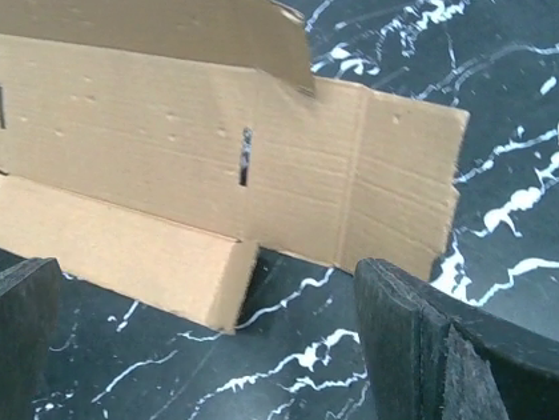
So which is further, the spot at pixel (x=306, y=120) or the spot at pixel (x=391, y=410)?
I'd go with the spot at pixel (x=306, y=120).

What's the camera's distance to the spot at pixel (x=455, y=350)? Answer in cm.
About 9.0 centimetres from the camera.

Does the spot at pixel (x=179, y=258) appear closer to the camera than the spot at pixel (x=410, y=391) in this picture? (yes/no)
No.

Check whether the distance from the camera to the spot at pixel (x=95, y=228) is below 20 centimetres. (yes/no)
No.

